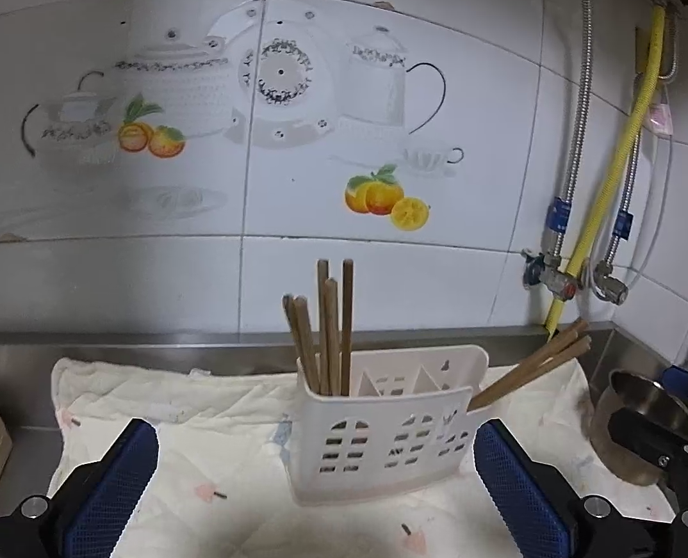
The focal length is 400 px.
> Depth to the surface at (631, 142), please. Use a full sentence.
Seen from the camera, the surface at (631, 142) lies at a depth of 15.3 in.
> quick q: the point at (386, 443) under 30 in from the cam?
Yep.
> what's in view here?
A white plastic rack holding brown sticks sits on a cream cloth on a metal counter, with decorated tiles behind, hoses and a metal cup on the right, and gripper fingers in the foreground.
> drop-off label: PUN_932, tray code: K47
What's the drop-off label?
PUN_932
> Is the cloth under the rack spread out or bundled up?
Spread
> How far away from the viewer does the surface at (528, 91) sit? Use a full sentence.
The surface at (528, 91) has a depth from the camera of 16.0 in.
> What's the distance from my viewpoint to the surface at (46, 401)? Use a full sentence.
The surface at (46, 401) has a depth from the camera of 13.3 in.
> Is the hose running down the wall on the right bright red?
No, that hose is yellow.
